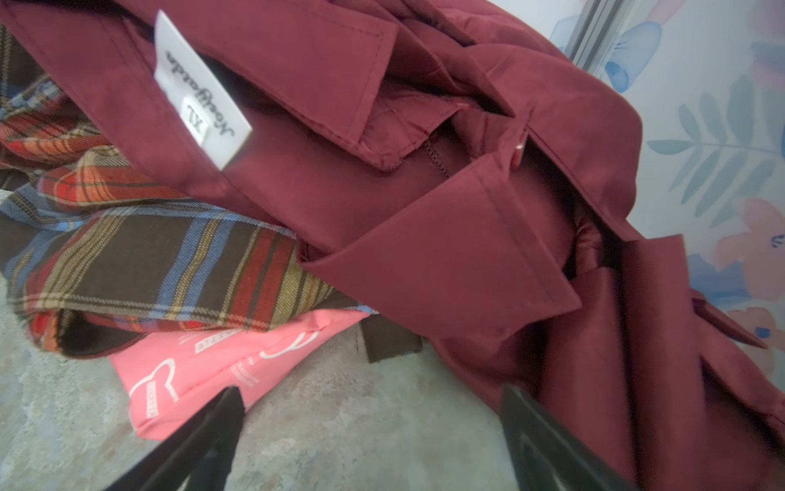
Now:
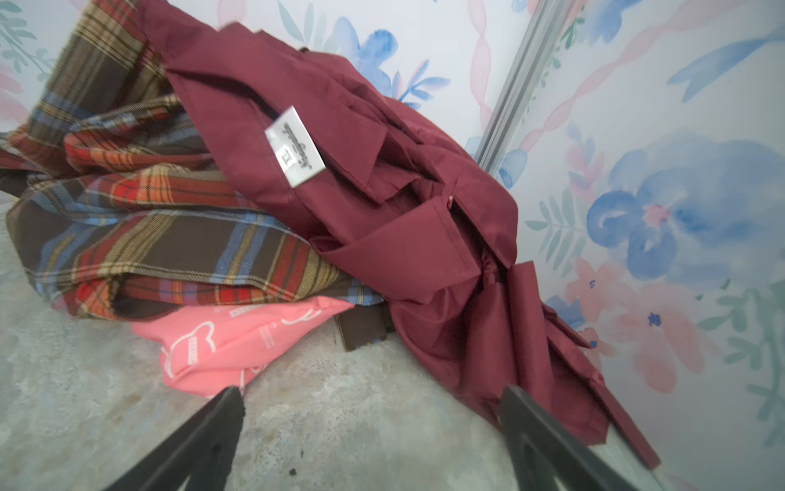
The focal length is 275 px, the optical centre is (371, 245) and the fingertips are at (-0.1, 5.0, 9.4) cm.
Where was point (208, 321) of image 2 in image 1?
[169, 358]
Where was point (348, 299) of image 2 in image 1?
[360, 309]
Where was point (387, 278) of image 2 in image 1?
[401, 306]
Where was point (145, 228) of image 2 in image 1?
[90, 239]
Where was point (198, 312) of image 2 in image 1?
[162, 342]
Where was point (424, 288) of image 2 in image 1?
[469, 326]
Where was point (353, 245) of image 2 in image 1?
[336, 255]
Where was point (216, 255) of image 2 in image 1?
[161, 275]
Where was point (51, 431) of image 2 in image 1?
[48, 466]
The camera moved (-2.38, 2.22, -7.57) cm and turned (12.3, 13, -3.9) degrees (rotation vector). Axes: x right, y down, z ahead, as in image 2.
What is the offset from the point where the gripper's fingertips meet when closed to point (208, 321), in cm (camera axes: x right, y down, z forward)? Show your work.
In image 1: (169, 358)
Lens distortion: small
Without the rotation = (169, 358) rotated by (-12.3, -13, 3.9) degrees = (-5, 455)
Parallax in x = -5 - 208 = -213 px
Pixels from centre = -5 - 371 = -376 px
Depth = (focal length * move right - pixels from centre * move ahead) / parallax = (275 * (-2.38) - (-376) * (-7.57)) / (-213) = (-654.5 - 2846.32) / (-213) = -3500.82 / (-213) = 16.4 cm
Right of the camera ~ -9.7 cm
Down from the camera ~ 4.2 cm
Offset = (right, down, depth) - fingertips = (-9.7, 4.2, 16.4) - (-0.1, 5.0, 9.4) = (-9.6, -0.8, 7.0) cm
If I closed now, would that point be between the fingertips? no
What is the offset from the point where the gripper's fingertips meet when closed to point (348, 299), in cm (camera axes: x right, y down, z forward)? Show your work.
In image 1: (360, 309)
Lens distortion: small
Without the rotation = (360, 309) rotated by (-12.3, -13, 3.9) degrees = (285, 377)
Parallax in y = 377 - 299 = 78 px
Pixels from centre = 377 - 245 = 132 px
Depth = (focal length * move down - pixels from centre * move ahead) / parallax = (275 * 2.22 - 132 * (-7.57)) / 78 = (610.5 - (-999.24)) / 78 = 1609.74 / 78 = 20.6 cm
Right of the camera ~ -1.7 cm
Down from the camera ~ 3.8 cm
Offset = (right, down, depth) - fingertips = (-1.7, 3.8, 20.6) - (-0.1, 5.0, 9.4) = (-1.6, -1.2, 11.2) cm
If I closed now, would that point be between the fingertips? no
